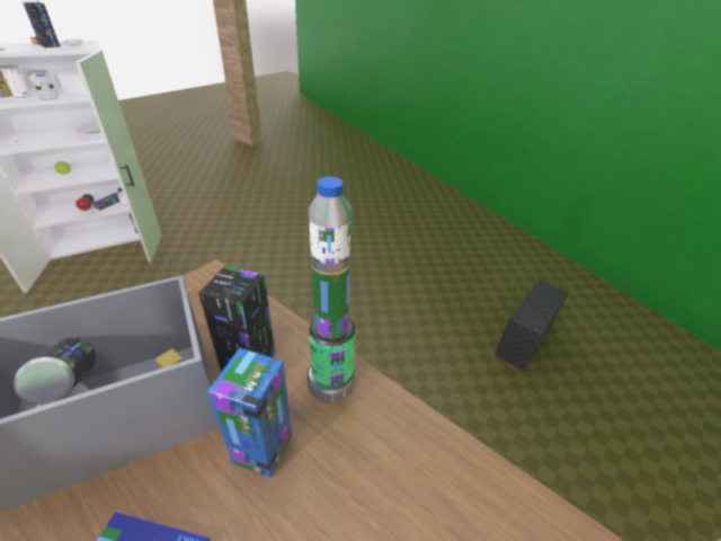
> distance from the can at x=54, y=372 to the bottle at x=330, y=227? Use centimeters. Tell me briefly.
Around 42.3 centimetres.
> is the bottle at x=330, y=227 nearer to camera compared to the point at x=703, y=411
yes
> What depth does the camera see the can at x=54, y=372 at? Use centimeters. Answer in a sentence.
It's roughly 51.9 centimetres from the lens.
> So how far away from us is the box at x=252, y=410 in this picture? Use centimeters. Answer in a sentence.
It's roughly 46.5 centimetres from the lens.
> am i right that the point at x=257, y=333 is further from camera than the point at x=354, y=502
yes
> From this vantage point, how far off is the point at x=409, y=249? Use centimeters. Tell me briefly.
Looks like 230.8 centimetres.
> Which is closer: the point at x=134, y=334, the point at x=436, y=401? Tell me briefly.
Looks like the point at x=134, y=334.
